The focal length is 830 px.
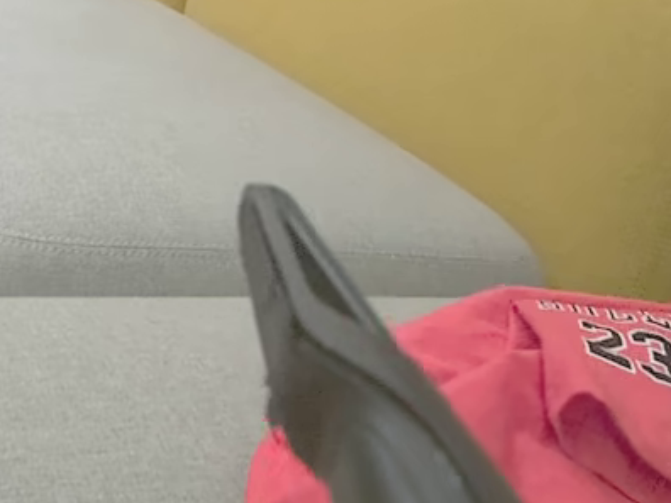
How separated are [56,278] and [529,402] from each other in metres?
0.362

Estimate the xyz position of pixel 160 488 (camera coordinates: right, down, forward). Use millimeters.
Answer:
(-62, 86, 306)

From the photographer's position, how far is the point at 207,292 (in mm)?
636

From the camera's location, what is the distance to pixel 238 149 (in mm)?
758

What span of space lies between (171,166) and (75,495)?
0.428 metres

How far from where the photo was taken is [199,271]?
24.73 inches

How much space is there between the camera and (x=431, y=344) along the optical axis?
0.354 meters

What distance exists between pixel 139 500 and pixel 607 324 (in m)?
0.191

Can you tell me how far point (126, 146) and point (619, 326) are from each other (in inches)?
17.37

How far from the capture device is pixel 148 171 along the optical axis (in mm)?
666

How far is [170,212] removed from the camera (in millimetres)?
635

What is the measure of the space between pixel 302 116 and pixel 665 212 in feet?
1.123

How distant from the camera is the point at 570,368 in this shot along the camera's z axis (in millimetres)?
318

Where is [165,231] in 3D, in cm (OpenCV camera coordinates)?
(-12.5, -1.4, 62.3)

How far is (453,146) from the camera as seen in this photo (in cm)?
99.1

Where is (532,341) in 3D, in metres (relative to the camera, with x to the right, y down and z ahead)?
(0.069, 0.032, 0.349)

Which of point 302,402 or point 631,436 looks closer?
point 302,402

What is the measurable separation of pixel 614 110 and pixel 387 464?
811 mm

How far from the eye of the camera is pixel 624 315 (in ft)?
1.236
